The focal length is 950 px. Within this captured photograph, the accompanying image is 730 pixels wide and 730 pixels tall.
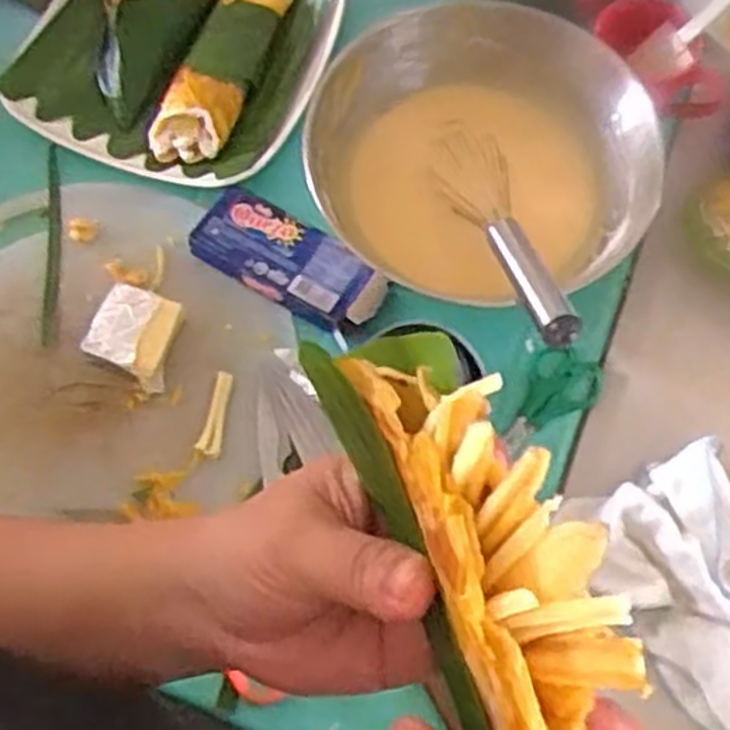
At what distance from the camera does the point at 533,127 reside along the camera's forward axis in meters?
0.706

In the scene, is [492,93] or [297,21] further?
[297,21]

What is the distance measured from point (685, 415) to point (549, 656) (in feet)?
1.473

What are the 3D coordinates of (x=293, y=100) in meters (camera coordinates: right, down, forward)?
(-0.057, -0.211, 0.741)

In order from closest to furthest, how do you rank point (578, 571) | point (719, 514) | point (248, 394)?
point (578, 571), point (719, 514), point (248, 394)

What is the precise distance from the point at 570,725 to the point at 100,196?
60.7 cm

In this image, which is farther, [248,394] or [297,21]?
[297,21]

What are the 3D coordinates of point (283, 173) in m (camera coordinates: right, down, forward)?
(-0.063, -0.147, 0.720)

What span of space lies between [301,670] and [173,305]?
39.6 cm

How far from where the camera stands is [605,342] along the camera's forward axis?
69.6 centimetres

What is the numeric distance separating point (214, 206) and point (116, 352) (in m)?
0.141

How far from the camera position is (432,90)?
2.372 feet

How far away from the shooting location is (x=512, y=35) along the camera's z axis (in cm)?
69.3

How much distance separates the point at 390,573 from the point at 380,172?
1.563 feet

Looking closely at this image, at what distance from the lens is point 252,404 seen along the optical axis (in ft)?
2.269

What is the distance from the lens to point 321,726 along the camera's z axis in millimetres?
608

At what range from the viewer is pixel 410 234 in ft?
2.367

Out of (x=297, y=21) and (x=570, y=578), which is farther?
(x=297, y=21)

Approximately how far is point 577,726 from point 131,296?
20.33 inches

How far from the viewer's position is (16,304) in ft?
2.335

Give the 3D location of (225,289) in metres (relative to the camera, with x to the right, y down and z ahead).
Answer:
(-0.105, -0.057, 0.712)

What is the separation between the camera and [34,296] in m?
0.717

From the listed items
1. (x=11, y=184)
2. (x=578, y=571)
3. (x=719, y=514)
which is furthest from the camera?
(x=11, y=184)
